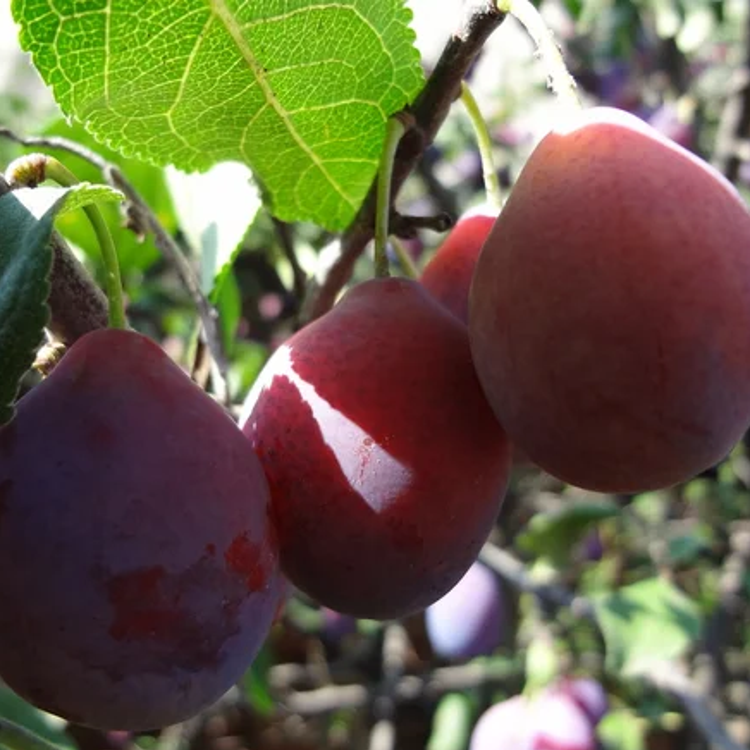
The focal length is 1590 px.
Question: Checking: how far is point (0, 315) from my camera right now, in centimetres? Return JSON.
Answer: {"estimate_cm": 17.6}

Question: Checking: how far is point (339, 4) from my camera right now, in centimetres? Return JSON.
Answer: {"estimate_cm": 21.4}

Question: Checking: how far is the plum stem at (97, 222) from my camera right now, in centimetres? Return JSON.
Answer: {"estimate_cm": 20.3}

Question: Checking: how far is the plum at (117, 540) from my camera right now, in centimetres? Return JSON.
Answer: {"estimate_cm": 17.5}

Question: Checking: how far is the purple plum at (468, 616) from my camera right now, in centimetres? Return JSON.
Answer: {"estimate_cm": 47.0}

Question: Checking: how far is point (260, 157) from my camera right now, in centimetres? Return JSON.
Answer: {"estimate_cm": 24.3}

